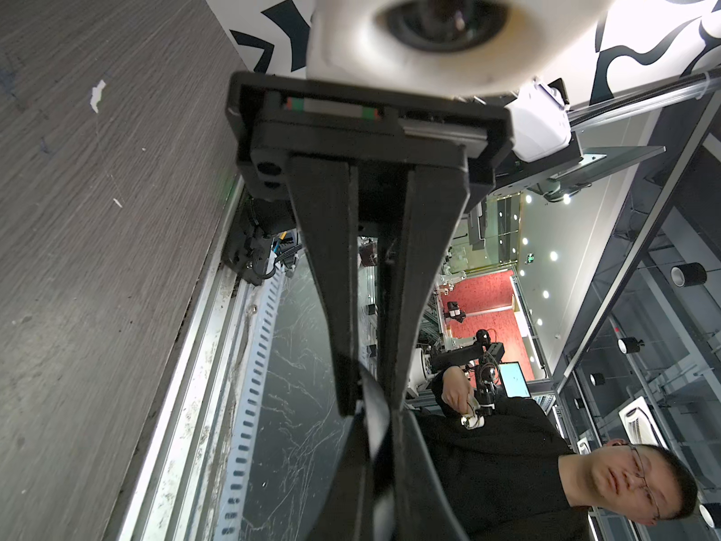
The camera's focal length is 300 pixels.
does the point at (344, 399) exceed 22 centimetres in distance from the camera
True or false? False.
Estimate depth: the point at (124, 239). 27.1 centimetres.
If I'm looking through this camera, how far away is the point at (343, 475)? 7.0 centimetres.
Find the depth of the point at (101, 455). 23.1 centimetres.
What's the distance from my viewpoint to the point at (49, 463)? 20.5 centimetres.
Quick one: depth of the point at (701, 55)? 54.2 centimetres.
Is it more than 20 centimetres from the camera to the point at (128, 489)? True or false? True.
